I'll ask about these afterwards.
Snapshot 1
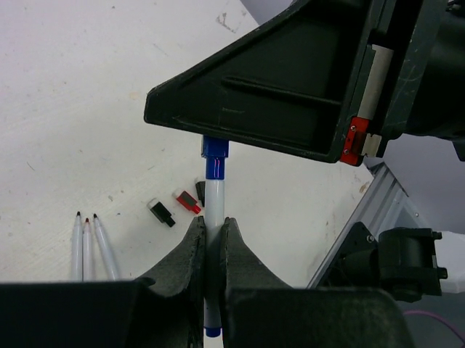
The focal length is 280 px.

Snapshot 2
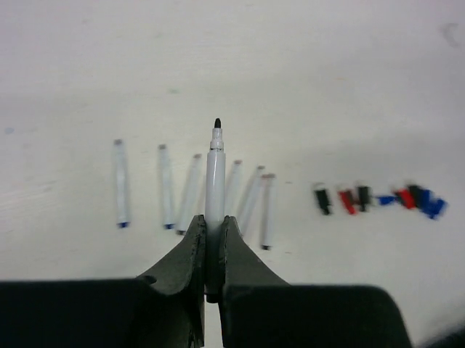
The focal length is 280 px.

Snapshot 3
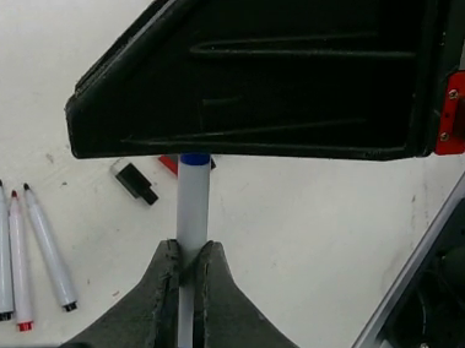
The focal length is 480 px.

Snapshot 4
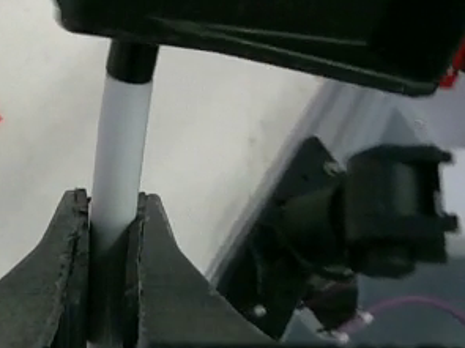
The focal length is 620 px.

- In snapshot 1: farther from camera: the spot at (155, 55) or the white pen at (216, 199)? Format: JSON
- {"result": "spot at (155, 55)"}
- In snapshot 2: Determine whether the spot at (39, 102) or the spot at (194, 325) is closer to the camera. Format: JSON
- {"result": "spot at (194, 325)"}
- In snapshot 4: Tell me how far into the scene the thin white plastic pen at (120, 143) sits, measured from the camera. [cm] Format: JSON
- {"result_cm": 10.6}
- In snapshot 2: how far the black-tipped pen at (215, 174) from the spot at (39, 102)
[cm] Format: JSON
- {"result_cm": 23.8}
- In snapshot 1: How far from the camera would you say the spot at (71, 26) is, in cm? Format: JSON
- {"result_cm": 37.5}
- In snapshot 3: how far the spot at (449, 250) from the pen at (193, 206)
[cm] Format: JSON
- {"result_cm": 39.6}
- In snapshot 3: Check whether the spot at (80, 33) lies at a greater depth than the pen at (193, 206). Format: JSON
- {"result": true}
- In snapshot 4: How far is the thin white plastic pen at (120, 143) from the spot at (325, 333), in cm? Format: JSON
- {"result_cm": 47.5}
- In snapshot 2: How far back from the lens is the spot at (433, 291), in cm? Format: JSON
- {"result_cm": 39.8}
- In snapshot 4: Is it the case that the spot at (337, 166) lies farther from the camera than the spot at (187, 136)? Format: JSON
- {"result": true}
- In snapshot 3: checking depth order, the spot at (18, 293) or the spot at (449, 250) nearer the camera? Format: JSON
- {"result": "spot at (18, 293)"}
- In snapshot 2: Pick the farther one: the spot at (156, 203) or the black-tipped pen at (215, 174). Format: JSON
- {"result": "spot at (156, 203)"}
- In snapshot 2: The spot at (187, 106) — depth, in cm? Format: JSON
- {"result_cm": 32.0}
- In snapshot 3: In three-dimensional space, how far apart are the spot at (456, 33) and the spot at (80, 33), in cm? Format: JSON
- {"result_cm": 32.3}
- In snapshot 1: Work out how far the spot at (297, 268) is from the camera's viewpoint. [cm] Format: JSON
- {"result_cm": 42.6}
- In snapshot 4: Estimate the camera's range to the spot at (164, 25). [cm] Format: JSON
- {"result_cm": 9.2}
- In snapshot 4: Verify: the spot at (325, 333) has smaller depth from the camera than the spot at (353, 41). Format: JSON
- {"result": false}
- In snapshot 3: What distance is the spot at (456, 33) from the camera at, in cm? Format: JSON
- {"result_cm": 9.8}
